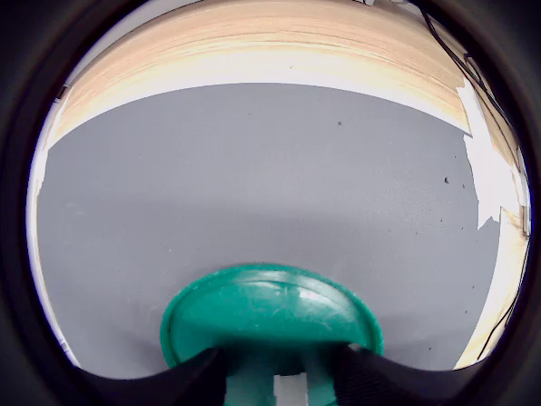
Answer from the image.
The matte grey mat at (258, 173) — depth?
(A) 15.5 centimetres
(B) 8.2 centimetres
B

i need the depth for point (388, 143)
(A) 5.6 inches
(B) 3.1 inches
B

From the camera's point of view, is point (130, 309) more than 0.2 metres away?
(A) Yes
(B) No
B

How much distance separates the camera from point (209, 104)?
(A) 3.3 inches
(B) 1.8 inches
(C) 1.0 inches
A

